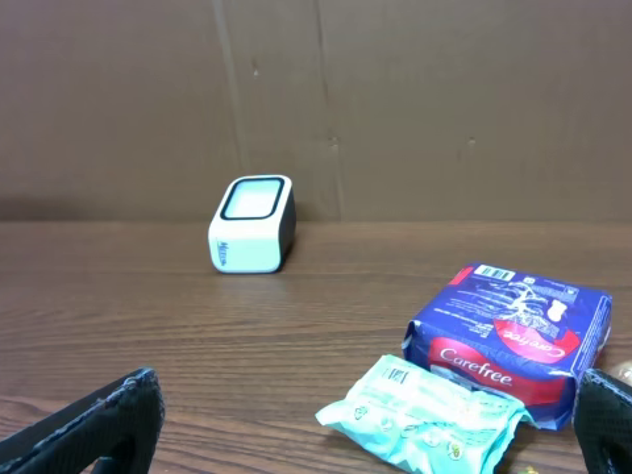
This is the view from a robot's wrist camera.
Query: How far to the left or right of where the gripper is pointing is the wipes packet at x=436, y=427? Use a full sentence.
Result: Compared with the fingertips, the wipes packet at x=436, y=427 sits off to the side by 4.4 centimeters right.
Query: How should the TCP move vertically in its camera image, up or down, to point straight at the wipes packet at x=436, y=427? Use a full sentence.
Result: Per the wrist feed, pointing the jaws at the wipes packet at x=436, y=427 needs a move down.
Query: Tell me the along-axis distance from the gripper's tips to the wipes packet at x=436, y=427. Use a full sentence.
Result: The gripper's remaining advance to be level with the wipes packet at x=436, y=427 is 12.4 centimeters.
